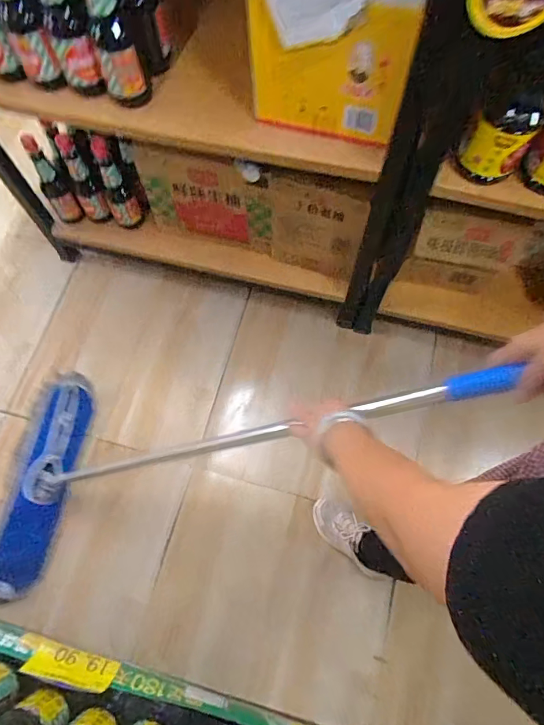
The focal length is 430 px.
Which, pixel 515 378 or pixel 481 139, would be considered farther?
pixel 481 139

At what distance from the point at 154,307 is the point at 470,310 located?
1.015 metres

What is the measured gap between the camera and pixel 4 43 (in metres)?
0.874

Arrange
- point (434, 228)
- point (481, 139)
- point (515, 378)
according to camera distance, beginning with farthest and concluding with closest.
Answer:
point (434, 228), point (481, 139), point (515, 378)

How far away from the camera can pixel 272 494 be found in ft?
4.001

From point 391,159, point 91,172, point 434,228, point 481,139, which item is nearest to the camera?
point 481,139

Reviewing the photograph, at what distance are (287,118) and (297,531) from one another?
1.014 meters

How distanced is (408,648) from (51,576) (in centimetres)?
96.3

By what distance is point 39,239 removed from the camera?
5.449 ft

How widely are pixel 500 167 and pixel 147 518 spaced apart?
1.145 m

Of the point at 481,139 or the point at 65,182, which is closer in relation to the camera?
the point at 481,139

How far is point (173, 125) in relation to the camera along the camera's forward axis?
97.9cm

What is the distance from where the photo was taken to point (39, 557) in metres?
1.120

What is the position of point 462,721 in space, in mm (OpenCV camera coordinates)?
(453, 858, 993)

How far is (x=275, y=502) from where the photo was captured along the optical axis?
121.6cm

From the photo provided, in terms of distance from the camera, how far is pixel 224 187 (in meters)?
1.169

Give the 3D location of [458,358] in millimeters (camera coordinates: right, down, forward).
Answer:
(620, -11, 1457)

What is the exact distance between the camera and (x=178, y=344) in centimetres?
142.4

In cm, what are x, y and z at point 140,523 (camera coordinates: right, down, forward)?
(-36.9, 45.1, 116.9)

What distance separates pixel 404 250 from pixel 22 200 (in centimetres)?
119.3

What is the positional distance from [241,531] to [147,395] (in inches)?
20.15

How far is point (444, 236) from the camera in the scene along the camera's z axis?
3.428 ft
